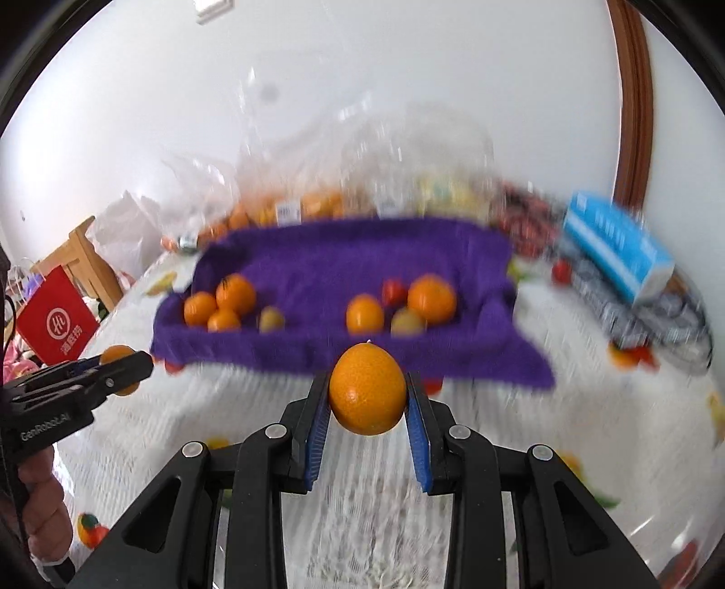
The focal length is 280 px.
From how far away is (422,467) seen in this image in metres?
0.071

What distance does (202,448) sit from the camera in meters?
0.064

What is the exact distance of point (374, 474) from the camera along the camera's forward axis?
0.511 ft

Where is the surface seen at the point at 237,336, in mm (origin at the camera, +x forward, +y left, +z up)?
(211, 107, -23)

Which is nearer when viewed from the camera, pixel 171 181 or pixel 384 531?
pixel 384 531

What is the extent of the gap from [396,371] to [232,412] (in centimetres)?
16.1

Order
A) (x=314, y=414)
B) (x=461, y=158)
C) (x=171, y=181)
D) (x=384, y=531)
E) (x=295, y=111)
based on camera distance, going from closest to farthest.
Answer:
(x=314, y=414) → (x=384, y=531) → (x=461, y=158) → (x=295, y=111) → (x=171, y=181)

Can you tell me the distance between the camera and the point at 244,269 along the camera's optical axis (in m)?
0.352

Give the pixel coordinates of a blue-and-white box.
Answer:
[616,247]

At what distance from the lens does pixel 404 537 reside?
120 millimetres

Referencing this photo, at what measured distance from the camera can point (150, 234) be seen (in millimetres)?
492

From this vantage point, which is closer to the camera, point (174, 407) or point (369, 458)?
point (369, 458)

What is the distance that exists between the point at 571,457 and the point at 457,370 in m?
0.112

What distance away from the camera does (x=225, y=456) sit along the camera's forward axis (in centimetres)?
6.8

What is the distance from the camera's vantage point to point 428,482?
66 millimetres

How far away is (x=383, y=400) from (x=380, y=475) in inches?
3.56

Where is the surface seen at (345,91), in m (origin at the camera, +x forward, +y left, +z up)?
(0.311, 0.033, 0.311)

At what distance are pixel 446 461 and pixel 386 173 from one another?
1.097 feet
